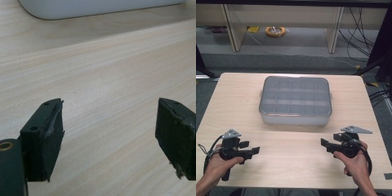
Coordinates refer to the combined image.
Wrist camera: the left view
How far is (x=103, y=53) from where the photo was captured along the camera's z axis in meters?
0.20

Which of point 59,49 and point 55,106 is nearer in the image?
point 55,106

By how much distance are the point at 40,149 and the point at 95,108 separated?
9.8 centimetres

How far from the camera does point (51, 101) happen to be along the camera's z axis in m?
0.10

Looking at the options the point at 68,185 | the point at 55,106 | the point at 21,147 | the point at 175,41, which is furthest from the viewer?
the point at 175,41

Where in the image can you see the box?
[99, 7]

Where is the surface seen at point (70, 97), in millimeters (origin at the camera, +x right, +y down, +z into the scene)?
(-25, 0, 161)

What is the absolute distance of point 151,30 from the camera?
0.814ft

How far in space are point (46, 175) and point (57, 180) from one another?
0.06 m

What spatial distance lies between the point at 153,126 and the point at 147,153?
0.03 meters

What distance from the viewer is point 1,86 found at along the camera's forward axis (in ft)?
0.48

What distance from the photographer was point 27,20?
189mm

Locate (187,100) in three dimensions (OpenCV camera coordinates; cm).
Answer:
(10.3, 0.3, 20.4)

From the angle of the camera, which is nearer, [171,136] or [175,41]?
[171,136]

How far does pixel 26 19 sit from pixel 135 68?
13.1 centimetres

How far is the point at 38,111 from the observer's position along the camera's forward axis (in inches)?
3.32

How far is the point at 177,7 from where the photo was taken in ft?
0.99

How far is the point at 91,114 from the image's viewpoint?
160 mm
